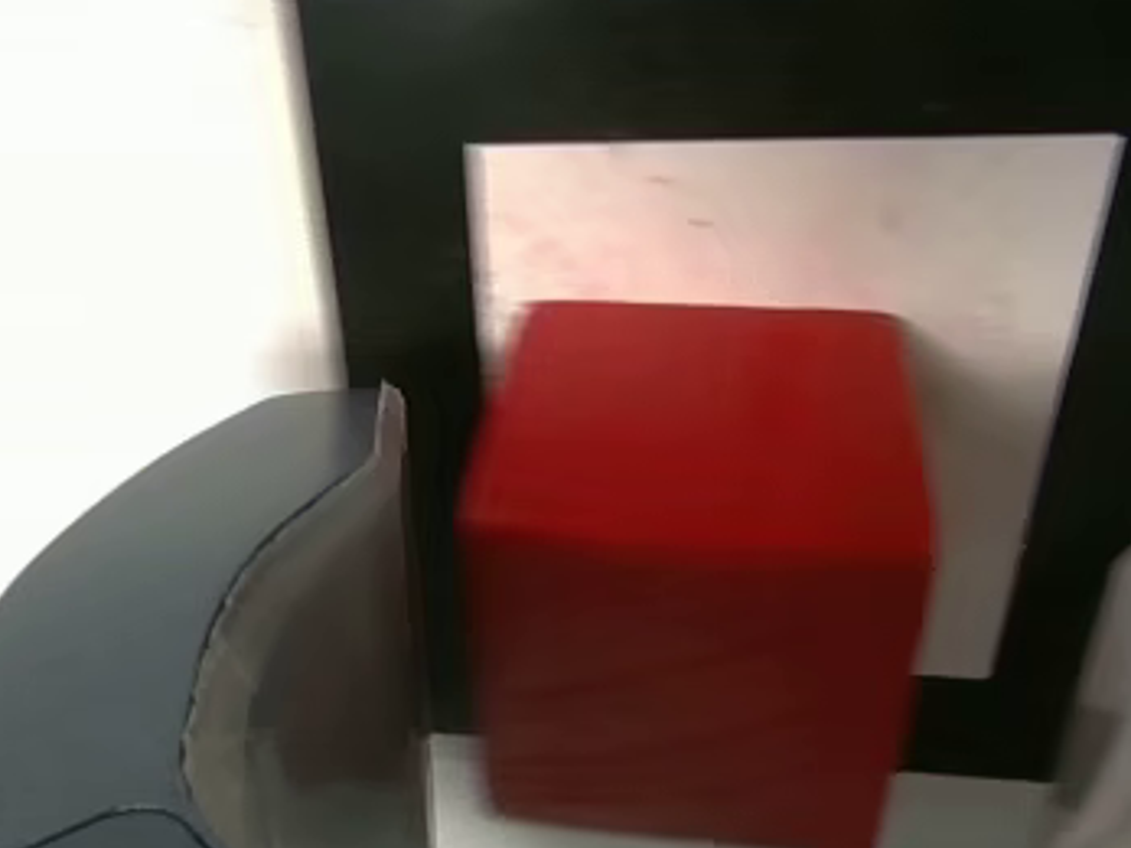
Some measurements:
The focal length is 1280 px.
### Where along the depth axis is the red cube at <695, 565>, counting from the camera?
approximately 10.9 centimeters

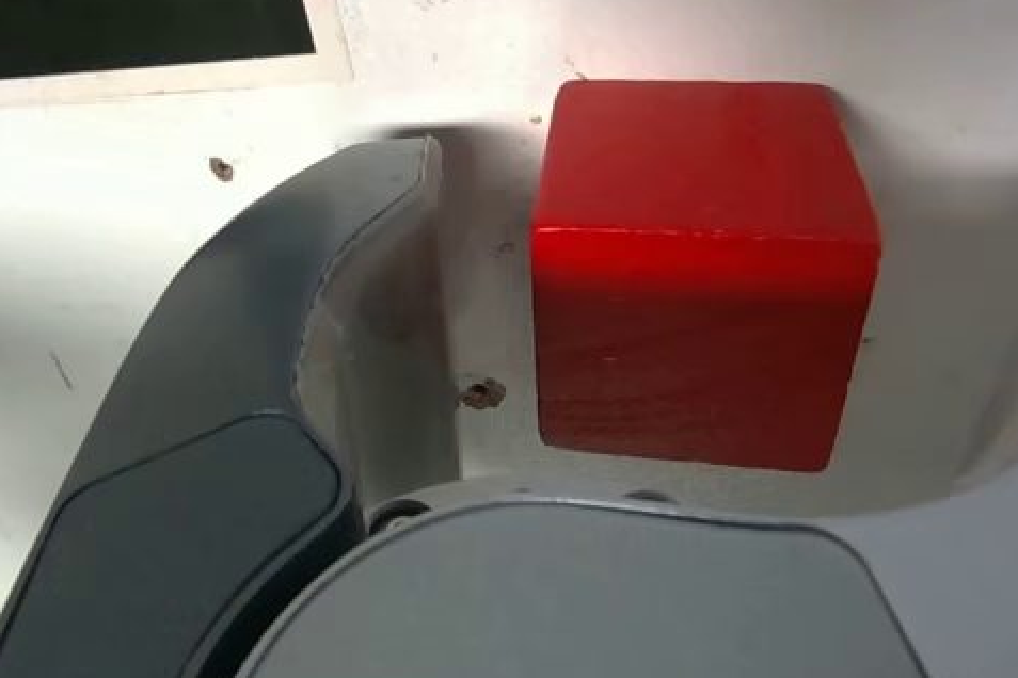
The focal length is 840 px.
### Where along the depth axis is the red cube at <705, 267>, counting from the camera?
approximately 10.0 centimeters

